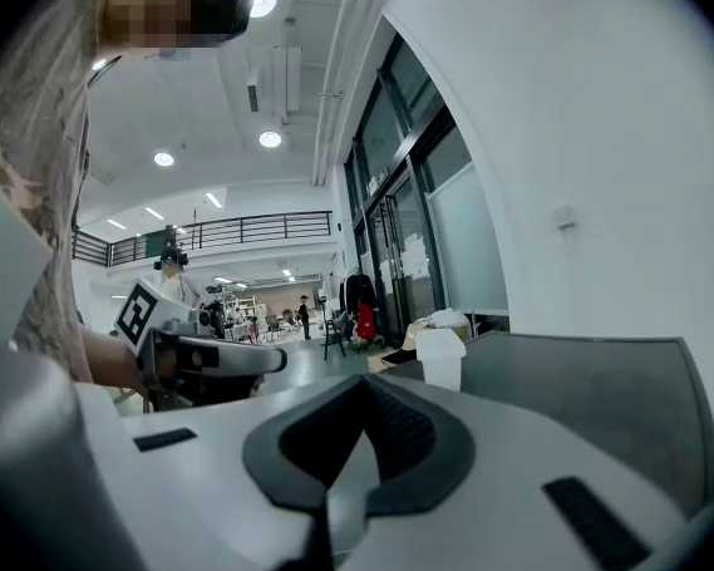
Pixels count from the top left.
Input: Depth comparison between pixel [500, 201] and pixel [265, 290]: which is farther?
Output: Pixel [265, 290].
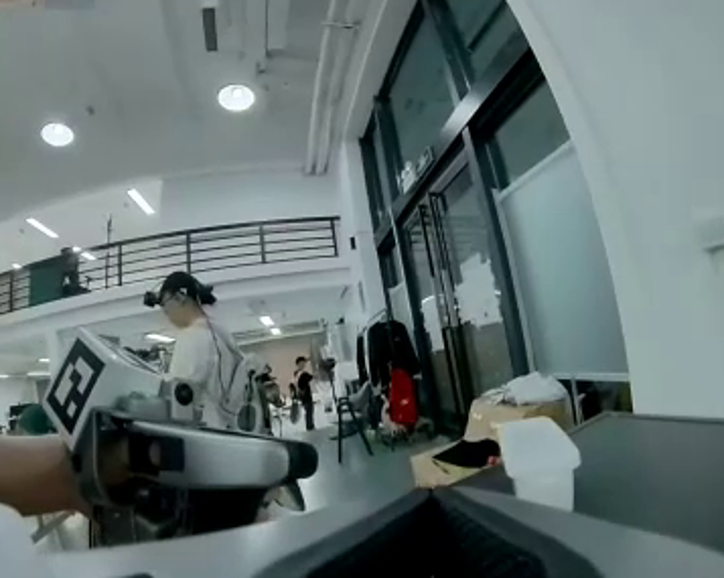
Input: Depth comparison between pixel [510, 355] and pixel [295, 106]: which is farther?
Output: Pixel [295, 106].
